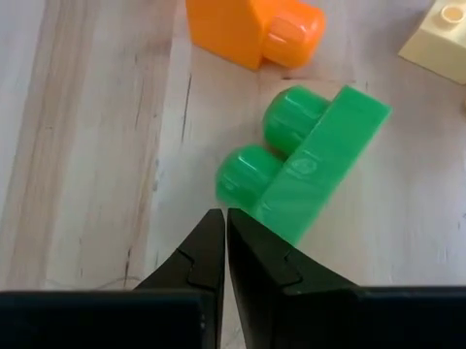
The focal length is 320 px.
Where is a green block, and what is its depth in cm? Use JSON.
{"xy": [319, 130], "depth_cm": 11.2}
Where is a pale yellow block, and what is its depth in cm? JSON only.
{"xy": [455, 45], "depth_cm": 12.9}
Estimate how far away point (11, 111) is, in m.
0.162
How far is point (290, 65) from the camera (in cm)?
14.3
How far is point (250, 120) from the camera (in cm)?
14.8
